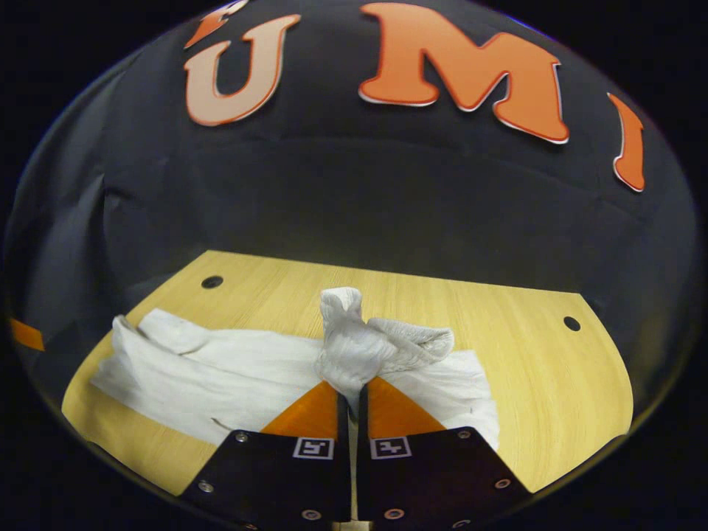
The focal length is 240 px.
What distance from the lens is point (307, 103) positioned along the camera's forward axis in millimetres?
319

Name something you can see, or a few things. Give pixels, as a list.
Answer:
- table (538, 383)
- trousers (207, 377)

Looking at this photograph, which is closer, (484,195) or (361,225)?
(484,195)

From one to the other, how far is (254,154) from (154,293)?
1.263ft

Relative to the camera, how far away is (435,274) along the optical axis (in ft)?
1.492

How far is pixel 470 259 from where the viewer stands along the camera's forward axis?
0.416m

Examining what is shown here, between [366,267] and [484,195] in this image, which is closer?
[484,195]

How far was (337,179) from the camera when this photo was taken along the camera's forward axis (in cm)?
39.1

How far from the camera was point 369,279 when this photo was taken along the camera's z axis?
17.82 inches

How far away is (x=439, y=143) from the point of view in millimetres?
312

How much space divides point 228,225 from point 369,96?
0.434m

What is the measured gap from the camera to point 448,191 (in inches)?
14.10

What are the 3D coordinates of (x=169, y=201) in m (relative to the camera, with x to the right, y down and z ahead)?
(-0.513, -0.208, 0.489)

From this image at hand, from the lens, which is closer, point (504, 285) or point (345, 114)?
point (345, 114)

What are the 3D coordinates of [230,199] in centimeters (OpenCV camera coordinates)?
(-27.5, -17.0, 45.8)

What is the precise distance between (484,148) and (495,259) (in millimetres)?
238

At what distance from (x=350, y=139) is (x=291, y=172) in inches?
5.21

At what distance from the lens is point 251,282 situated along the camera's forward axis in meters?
0.427
